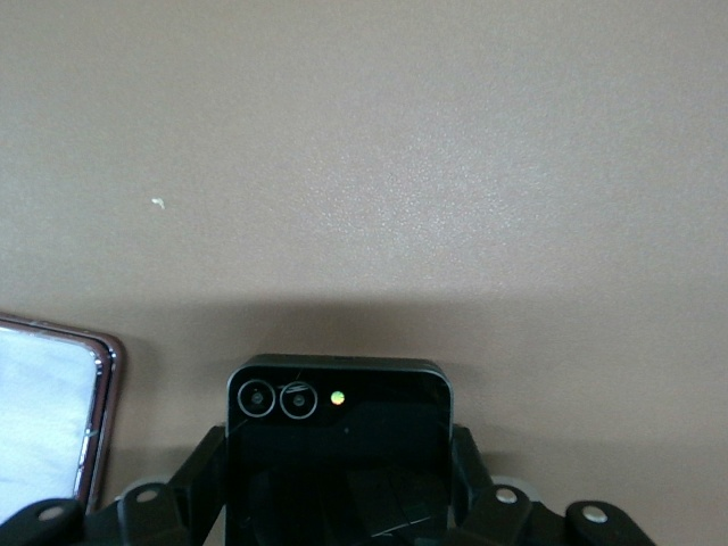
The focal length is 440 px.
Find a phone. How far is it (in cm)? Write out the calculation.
Position in the image: (339, 438)
Edge pixels: (227, 450), (449, 452)
Size in pixels = sqrt((449 - 227)^2 + (452 - 450)^2) = 222 px
Physical size ≈ 6.9 cm
Depth = focal length * physical size / size in pixels = 440 * 6.9 / 222 = 13.7 cm
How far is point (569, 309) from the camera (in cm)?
15.0
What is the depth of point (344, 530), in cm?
13.4
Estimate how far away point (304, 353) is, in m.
0.152
